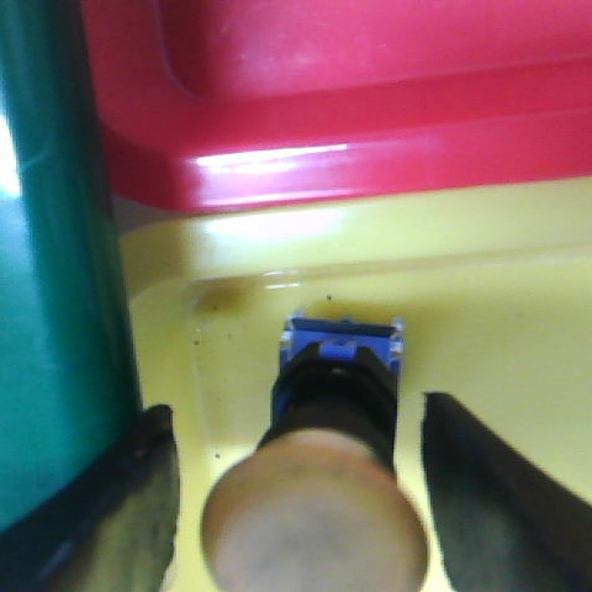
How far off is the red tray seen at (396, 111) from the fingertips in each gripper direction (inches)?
0.8 right; 2.3 up; 1.8 forward
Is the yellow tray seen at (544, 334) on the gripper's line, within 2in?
no
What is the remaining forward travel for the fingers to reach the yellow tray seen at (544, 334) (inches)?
2.1
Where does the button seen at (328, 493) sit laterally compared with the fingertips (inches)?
0.1 right
